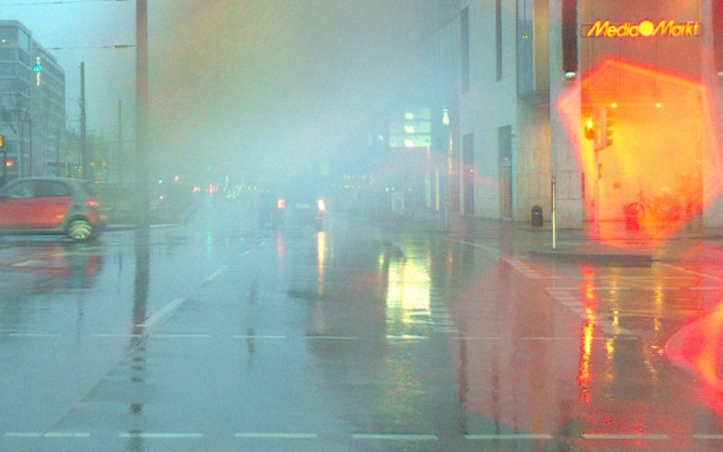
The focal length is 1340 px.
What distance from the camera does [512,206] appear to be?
5676 cm

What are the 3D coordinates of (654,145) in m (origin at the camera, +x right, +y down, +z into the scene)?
(11.23, -2.96, 51.86)

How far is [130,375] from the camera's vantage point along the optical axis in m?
10.4

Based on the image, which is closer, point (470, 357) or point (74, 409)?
point (74, 409)

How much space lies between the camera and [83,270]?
3276 centimetres

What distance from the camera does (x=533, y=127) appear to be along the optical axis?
51310 mm

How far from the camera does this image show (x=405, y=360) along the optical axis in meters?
56.9

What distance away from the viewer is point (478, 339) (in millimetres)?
56631

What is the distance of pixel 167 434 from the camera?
25.8 feet

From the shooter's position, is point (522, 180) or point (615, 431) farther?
point (522, 180)

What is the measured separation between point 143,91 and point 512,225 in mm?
18531

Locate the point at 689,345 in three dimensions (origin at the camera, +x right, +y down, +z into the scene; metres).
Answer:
(3.07, 1.06, 12.73)

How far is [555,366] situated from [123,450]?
39098 mm

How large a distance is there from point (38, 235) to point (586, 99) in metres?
23.5

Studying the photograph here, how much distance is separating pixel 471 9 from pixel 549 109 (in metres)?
10.1

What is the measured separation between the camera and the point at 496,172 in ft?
180

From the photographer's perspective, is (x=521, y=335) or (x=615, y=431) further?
(x=521, y=335)

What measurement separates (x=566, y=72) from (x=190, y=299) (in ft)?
101

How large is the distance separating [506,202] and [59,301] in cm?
2593

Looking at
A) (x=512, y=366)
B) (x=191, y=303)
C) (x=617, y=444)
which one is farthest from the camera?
(x=512, y=366)

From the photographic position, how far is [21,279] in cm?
3261

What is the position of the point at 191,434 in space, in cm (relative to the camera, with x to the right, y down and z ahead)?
(-100, 116, 786)

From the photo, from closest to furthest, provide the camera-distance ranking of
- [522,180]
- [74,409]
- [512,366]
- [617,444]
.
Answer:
[617,444] → [74,409] → [522,180] → [512,366]
